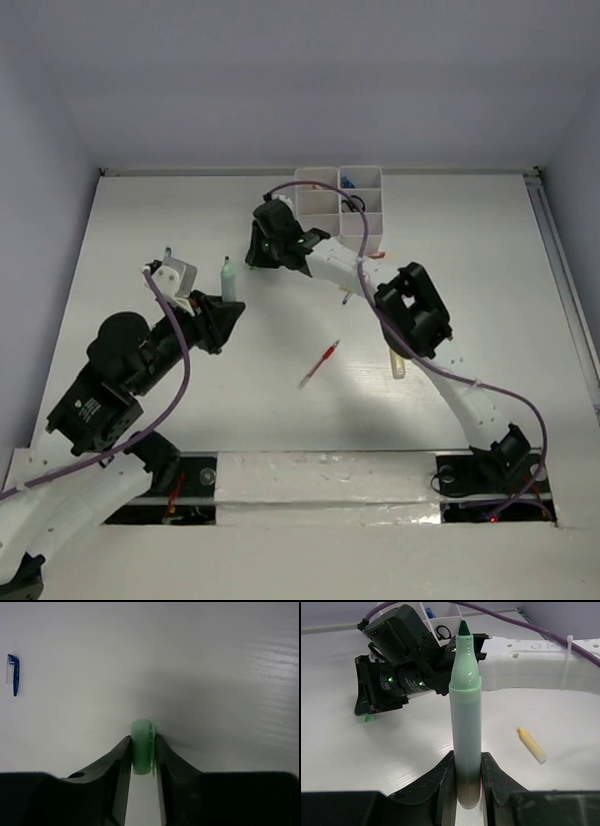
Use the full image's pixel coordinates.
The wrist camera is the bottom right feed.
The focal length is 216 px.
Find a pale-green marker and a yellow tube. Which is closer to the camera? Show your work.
Pale-green marker: at (466, 707), depth ≈ 9.5 cm
Yellow tube: at (532, 746), depth ≈ 52.0 cm
Depths: 9.5 < 52.0
Closer: pale-green marker
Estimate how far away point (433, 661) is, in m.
0.291
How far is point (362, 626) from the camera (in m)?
0.304
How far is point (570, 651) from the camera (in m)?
0.256
